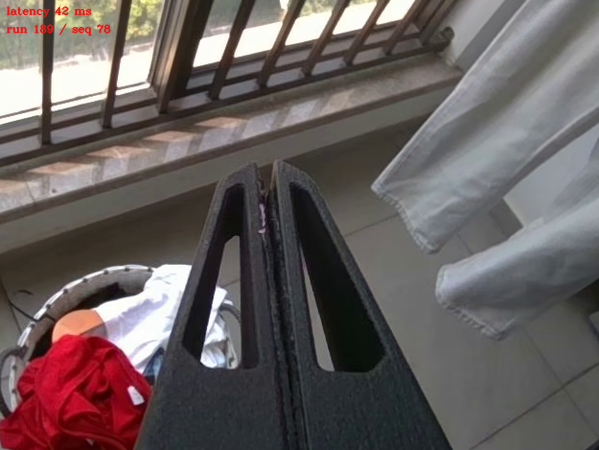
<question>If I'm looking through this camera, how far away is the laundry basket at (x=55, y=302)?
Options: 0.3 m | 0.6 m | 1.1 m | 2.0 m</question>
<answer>1.1 m</answer>
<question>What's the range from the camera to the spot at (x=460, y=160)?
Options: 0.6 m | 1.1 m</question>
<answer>1.1 m</answer>
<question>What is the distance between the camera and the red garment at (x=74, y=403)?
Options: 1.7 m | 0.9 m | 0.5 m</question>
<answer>0.9 m</answer>
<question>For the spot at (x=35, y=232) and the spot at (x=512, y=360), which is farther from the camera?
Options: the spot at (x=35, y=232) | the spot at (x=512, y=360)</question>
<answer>the spot at (x=512, y=360)</answer>
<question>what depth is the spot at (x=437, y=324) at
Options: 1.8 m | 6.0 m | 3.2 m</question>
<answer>1.8 m</answer>
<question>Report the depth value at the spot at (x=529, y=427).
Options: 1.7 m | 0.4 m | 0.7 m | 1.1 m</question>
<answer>1.7 m</answer>
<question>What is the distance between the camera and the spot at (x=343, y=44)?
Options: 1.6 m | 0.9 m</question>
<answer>1.6 m</answer>
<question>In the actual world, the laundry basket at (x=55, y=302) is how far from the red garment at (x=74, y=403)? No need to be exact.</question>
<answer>0.2 m</answer>
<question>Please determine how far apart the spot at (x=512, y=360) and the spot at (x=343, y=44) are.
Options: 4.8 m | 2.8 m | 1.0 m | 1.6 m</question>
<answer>1.0 m</answer>
